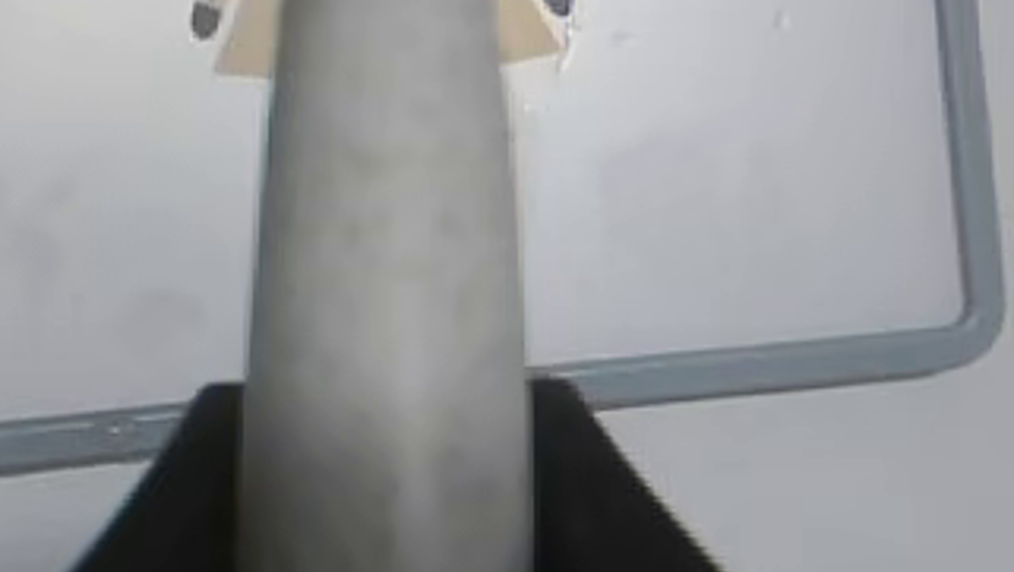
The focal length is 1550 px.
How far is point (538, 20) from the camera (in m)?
0.277
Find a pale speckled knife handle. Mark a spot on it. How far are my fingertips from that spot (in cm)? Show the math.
Where the fingertips would meet: at (389, 511), depth ≈ 12.1 cm
Pale speckled knife handle: at (386, 415), depth ≈ 8.9 cm
Forward = object depth − fingertip depth = 8.9 − 12.1 = -3.2 cm
Right of the fingertips ≈ 0.0 cm
Down from the fingertips ≈ -1.2 cm
Straight-line distance = √(forward² + right² + down²) = √((-3.2)² + 0.0² + (-1.2)²) = 3.4 cm
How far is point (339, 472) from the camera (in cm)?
8.8
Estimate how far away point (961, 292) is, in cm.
28.3
